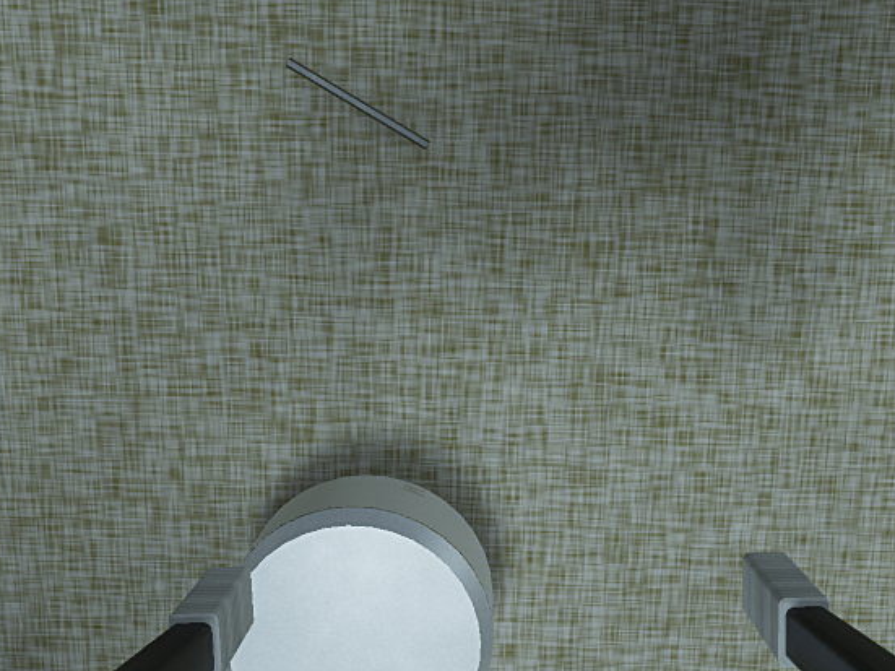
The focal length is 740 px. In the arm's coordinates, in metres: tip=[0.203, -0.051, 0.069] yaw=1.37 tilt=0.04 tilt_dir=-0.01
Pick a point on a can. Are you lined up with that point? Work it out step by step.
Can: pixel (367, 592)
Where the gripper would land: (490, 447)
Gap right in the picture ≈ -0.038 m
Gap up in the picture ≈ -0.032 m
Picture right, in the arm's axes = (cos(yaw), sin(yaw)) = (cos(1.37), sin(1.37)) = (0.199, 0.980)
Picture up, in the arm's axes = (-sin(yaw), cos(yaw)) = (-0.980, 0.199)
Move = gap right × picture right + gap up × picture up = -0.038 × (0.199, 0.980) + (-0.032) × (-0.980, 0.199) = (0.024, -0.044) m
Target = tip + move = (0.203, -0.051) + (0.024, -0.044) = (0.227, -0.095) m
Length of the move = √(0.024² + (-0.044)²) = 0.050 m
Lined up (within 0.02 m)? 0.050 ≥ 0.02, so no
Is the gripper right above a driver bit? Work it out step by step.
Driver bit: pixel (356, 103)
Where the gripper would land: (490, 447)
Gap right in the picture ≈ -0.040 m
Gap up in the picture ≈ 0.115 m
Picture right, in the arm's axes = (cos(yaw), sin(yaw)) = (cos(1.37), sin(1.37)) = (0.199, 0.980)
Picture up, in the arm's axes = (-sin(yaw), cos(yaw)) = (-0.980, 0.199)
Move = gap right × picture right + gap up × picture up = -0.040 × (0.199, 0.980) + 0.115 × (-0.980, 0.199) = (-0.121, -0.016) m
Target = tip + move = (0.203, -0.051) + (-0.121, -0.016) = (0.082, -0.067) m
Length of the move = √((-0.121)² + (-0.016)²) = 0.122 m
Lined up (within 0.02 m)? 0.122 ≥ 0.02, so no
